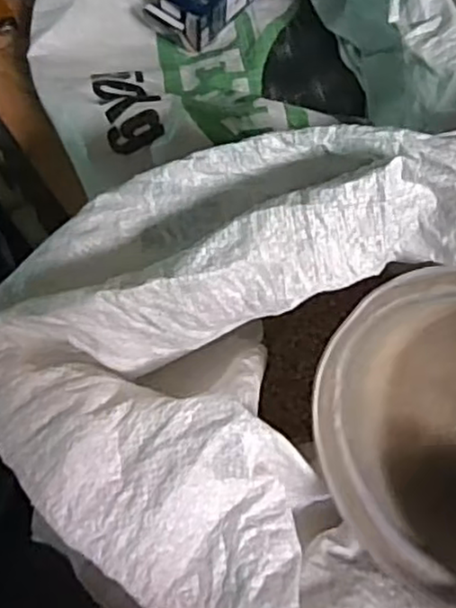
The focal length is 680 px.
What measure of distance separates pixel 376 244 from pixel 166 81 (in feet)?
1.387

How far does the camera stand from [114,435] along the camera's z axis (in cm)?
39.3

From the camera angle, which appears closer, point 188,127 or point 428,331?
point 428,331

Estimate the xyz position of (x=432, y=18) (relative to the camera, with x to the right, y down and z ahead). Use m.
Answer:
(0.168, -0.233, 0.520)

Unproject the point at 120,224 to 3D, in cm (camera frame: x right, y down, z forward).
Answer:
(-6.4, -4.9, 41.3)

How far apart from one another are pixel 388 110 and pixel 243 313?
1.164ft

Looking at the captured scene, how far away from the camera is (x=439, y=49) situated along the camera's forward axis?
0.508 metres

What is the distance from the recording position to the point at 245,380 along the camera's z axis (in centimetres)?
41.2

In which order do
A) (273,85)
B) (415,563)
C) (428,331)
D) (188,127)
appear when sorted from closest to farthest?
1. (415,563)
2. (428,331)
3. (188,127)
4. (273,85)

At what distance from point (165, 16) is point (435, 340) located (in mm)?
465

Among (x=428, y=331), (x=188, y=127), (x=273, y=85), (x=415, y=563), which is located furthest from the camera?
(x=273, y=85)

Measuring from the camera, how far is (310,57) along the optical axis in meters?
0.686

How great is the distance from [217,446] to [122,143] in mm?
327

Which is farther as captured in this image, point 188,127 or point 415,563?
point 188,127

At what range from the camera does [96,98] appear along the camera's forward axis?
62.2 centimetres

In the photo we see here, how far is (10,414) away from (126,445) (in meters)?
0.064

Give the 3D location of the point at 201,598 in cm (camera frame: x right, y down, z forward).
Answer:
(-1.2, 14.5, 38.8)

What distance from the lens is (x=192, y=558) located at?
0.391m

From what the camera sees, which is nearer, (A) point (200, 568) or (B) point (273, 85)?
(A) point (200, 568)

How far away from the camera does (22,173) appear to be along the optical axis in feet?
2.500

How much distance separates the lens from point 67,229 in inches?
16.54

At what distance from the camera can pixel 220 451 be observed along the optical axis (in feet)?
1.244

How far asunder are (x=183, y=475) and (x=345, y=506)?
9.0 centimetres
